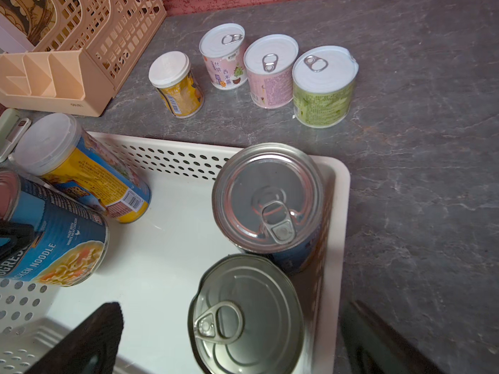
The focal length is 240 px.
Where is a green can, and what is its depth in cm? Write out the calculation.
Location: (325, 69)
Edges: (293, 86), (354, 86)
Size in the image = 354 − 293 = 61 px
Physical size ≈ 7.0 cm
Distance from the camera = focal length × physical size ÷ size in the image = 240 × 7.0 ÷ 61 = 27.5 cm
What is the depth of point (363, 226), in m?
0.257
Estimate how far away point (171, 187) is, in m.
0.345
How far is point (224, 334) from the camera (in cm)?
15.1
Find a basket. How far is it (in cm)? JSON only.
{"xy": [18, 317], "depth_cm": 27.8}
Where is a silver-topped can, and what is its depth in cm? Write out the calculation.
Location: (268, 187)
Edges: (219, 172), (320, 226)
Size in the image = √((320 − 219)² + (226 − 172)²) = 115 px
Physical size ≈ 8.7 cm
Distance from the camera = focal length × physical size ÷ size in the image = 240 × 8.7 ÷ 115 = 18.2 cm
